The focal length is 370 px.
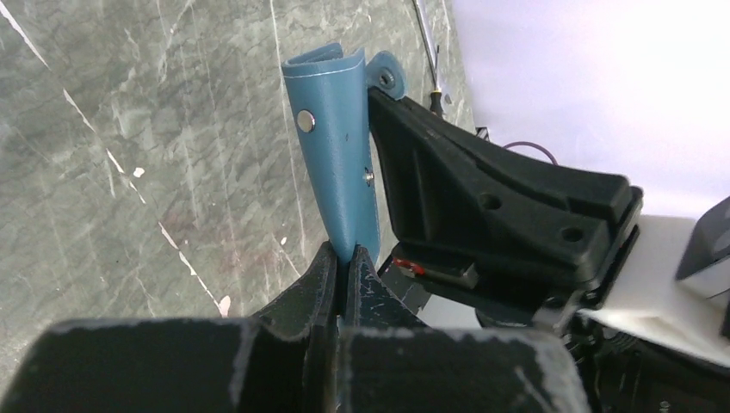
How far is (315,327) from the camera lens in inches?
2.78

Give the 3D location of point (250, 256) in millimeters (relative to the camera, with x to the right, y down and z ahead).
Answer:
(-101, 43, 329)

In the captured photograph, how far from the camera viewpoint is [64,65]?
0.715ft

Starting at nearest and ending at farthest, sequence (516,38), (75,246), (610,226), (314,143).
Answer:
(314,143) < (610,226) < (75,246) < (516,38)

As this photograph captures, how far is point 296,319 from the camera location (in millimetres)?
76

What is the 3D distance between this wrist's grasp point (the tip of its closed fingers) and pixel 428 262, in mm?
51

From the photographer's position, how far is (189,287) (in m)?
0.286

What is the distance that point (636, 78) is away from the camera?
0.599 metres

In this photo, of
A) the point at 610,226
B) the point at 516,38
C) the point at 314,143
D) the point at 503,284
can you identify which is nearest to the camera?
the point at 314,143

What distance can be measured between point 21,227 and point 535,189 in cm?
26.9

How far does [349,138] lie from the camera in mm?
115

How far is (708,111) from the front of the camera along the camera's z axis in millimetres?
576

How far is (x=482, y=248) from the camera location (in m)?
0.163

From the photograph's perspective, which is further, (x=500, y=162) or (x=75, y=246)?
(x=75, y=246)

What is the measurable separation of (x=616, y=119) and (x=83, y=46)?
2.462ft

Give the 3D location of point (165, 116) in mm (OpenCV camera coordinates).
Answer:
(-143, -66, 266)

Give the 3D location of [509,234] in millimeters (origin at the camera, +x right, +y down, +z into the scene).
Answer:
(57, 10, 147)

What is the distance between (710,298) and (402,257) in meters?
0.120

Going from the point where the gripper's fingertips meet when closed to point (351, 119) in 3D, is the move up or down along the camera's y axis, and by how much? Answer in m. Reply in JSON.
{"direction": "up", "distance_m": 0.045}

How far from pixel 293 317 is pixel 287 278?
0.977 ft

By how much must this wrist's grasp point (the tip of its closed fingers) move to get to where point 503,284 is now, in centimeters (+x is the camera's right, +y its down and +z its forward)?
(6.8, 1.6, 1.6)

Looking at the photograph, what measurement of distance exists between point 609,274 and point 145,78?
294mm

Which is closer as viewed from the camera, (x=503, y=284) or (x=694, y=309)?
(x=694, y=309)

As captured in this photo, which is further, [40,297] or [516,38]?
[516,38]

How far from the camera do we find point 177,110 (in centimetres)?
27.3

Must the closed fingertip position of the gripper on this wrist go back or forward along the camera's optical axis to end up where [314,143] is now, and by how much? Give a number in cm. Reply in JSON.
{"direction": "back", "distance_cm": 3.7}

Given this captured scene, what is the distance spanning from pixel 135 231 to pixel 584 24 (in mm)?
689
